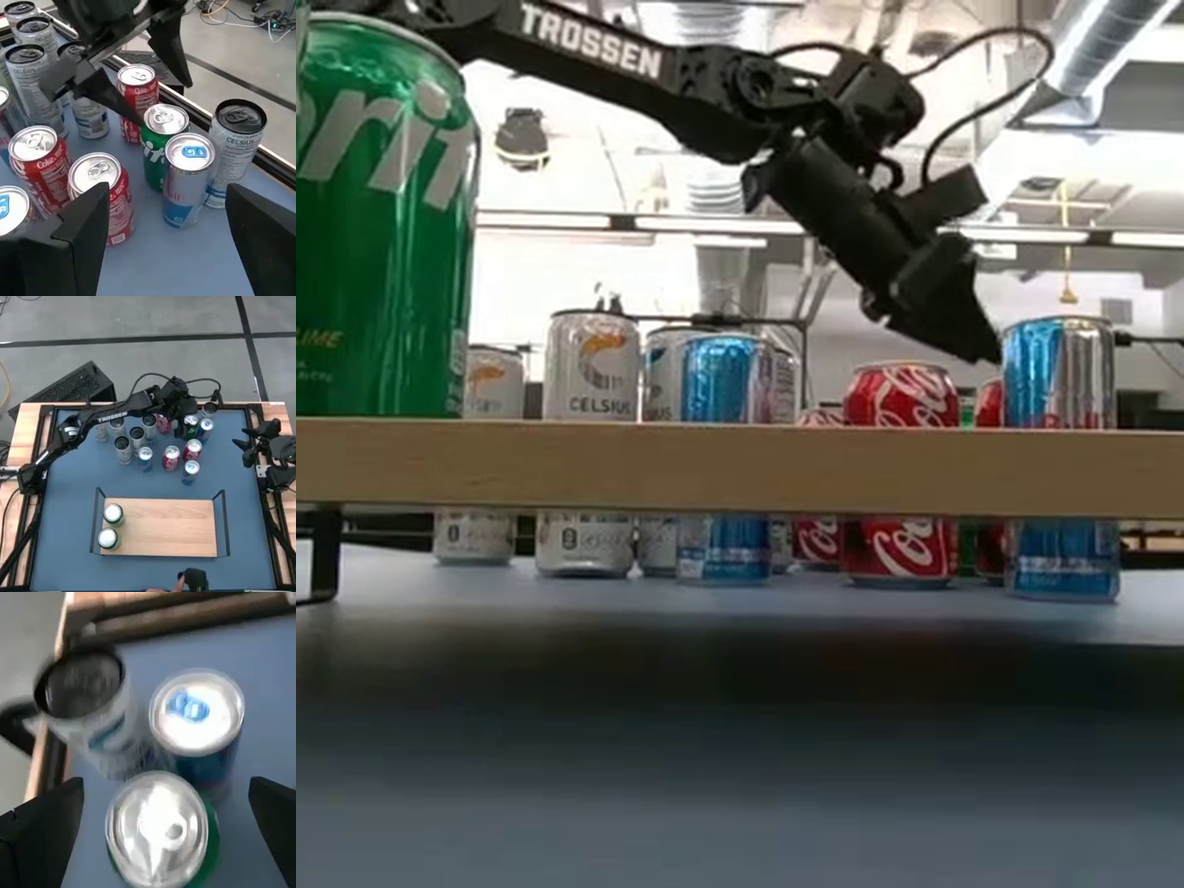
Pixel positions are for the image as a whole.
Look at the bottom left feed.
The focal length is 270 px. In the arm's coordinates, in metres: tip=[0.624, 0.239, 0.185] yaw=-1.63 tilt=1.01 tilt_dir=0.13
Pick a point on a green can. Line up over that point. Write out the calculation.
Green can: pixel (159, 826)
Going straight down, the gripper lands at: (180, 815)
Offset right in the picture: about -0.011 m
Offset up in the picture: about -0.005 m
Picture right, in the arm's axes = (cos(yaw), sin(yaw)) = (cos(-1.63), sin(-1.63)) = (-0.059, -0.998)
Picture up, in the arm's axes = (-sin(yaw), cos(yaw)) = (0.998, -0.059)
Move = offset right * picture right + offset up * picture up = -0.011 * (-0.059, -0.998) + (-0.005) * (0.998, -0.059) = (-0.004, 0.011) m
Goal = tip + move = (0.624, 0.239) + (-0.004, 0.011) = (0.620, 0.250) m
Distance to move = sqrt((-0.004)^2 + 0.011^2) = 0.012 m
Lined up before the move (within 0.02 m)? 0.012 < 0.02, so yes
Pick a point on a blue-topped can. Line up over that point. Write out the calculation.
Blue-topped can: pixel (196, 715)
Going straight down, the gripper lands at: (180, 815)
Offset right in the picture: about 0.016 m
Offset up in the picture: about 0.046 m
Picture right, in the arm's axes = (cos(yaw), sin(yaw)) = (cos(-1.63), sin(-1.63)) = (-0.059, -0.998)
Picture up, in the arm's axes = (-sin(yaw), cos(yaw)) = (0.998, -0.059)
Move = offset right * picture right + offset up * picture up = 0.016 * (-0.059, -0.998) + 0.046 * (0.998, -0.059) = (0.045, -0.019) m
Goal = tip + move = (0.624, 0.239) + (0.045, -0.019) = (0.669, 0.220) m
Distance to move = sqrt(0.045^2 + (-0.019)^2) = 0.049 m
Lined up before the move (within 0.02 m)? 0.049 >= 0.02, so no
